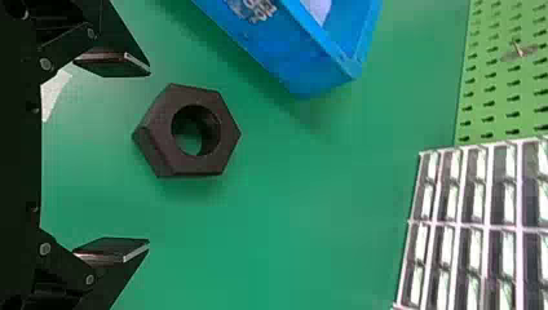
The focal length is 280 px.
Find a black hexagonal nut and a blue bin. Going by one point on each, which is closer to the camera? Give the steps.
Black hexagonal nut: at (185, 102), depth ≈ 25.7 cm
Blue bin: at (313, 54), depth ≈ 32.8 cm
Depths: 25.7 < 32.8
Answer: black hexagonal nut
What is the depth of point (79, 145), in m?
0.248
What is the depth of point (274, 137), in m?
0.383
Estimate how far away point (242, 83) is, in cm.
36.1
